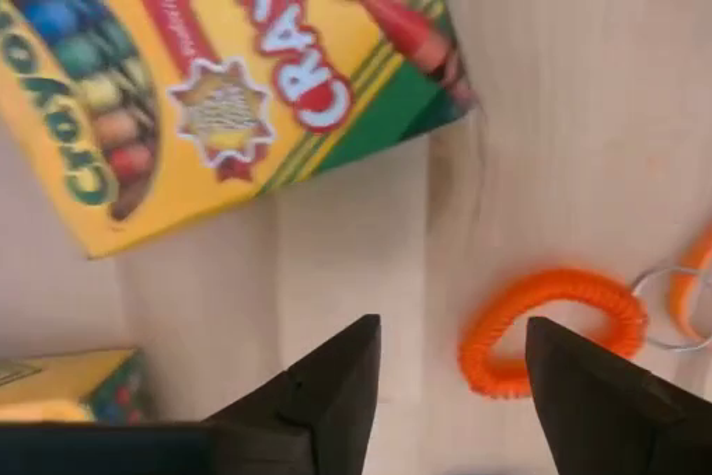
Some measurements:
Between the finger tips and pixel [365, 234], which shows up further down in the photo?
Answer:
the finger tips
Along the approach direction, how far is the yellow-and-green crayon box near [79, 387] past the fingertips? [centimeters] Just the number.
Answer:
0.8
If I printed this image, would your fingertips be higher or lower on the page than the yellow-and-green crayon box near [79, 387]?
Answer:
higher
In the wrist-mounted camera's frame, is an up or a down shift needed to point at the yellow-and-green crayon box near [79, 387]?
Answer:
down
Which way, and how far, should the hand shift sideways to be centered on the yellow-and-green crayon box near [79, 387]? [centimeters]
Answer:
left: 10.5
